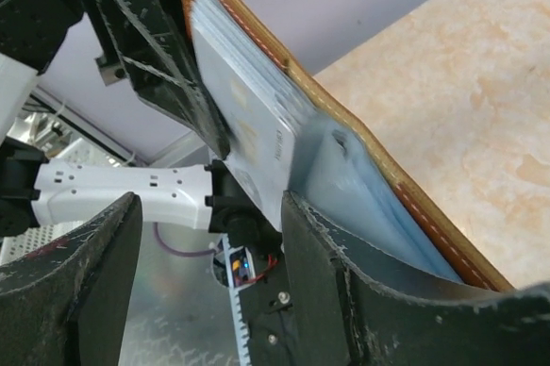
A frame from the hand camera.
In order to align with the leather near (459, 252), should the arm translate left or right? Right
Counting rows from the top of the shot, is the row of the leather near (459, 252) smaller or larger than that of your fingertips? Larger
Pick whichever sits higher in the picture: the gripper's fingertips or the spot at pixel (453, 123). The spot at pixel (453, 123)
